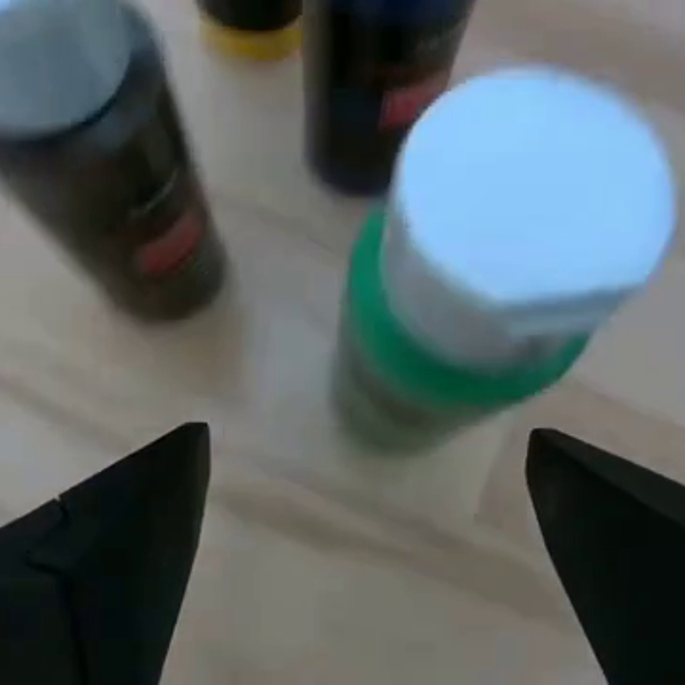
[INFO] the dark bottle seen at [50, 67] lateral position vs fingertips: 4.2 centimetres left
